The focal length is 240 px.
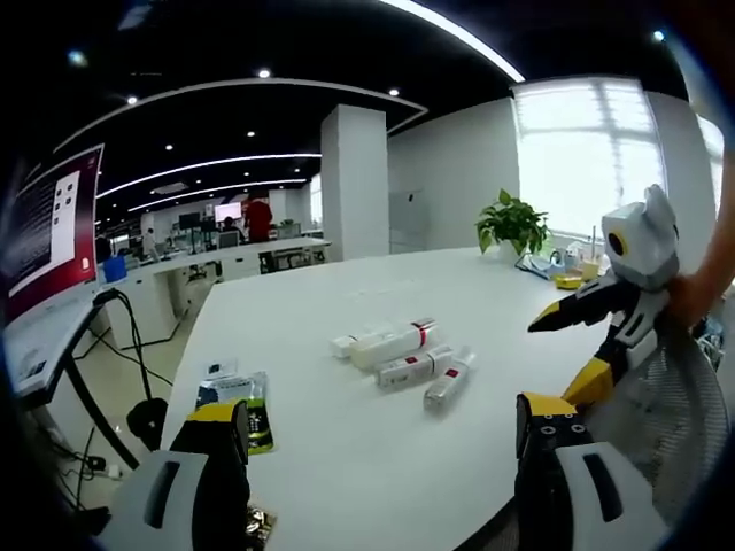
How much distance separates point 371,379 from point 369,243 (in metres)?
2.845

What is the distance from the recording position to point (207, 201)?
472.1 cm

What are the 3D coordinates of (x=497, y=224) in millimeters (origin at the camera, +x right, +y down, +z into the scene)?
(594, -327, 1076)

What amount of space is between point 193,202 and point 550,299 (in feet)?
22.644

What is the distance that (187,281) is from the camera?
13.035 ft

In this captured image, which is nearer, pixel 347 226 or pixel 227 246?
pixel 347 226

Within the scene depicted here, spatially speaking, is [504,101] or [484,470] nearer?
[484,470]

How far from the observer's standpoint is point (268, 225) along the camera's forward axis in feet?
12.748

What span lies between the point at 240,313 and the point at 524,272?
3.553 feet

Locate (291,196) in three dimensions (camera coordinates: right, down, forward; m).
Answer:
(-2.349, -2.501, 5.880)

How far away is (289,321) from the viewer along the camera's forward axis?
0.540 m

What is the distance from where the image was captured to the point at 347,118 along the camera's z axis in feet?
7.985

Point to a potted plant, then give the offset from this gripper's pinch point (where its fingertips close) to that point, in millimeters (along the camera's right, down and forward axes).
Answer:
[513,220], offset (637, -375, 856)

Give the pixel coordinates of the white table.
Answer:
[346, 459]

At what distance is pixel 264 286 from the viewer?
84.9 cm

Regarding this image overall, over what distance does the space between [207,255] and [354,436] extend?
9.536ft

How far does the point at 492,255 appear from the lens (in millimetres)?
1356

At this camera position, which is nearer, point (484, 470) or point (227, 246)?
point (484, 470)

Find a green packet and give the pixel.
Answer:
(237, 395)

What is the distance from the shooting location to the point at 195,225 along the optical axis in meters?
3.929
